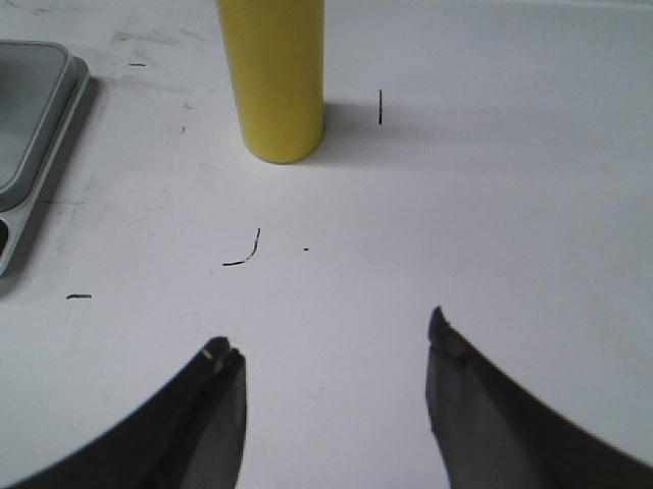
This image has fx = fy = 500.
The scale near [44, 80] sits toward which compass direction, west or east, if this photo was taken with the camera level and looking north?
west

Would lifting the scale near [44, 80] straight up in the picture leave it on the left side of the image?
yes

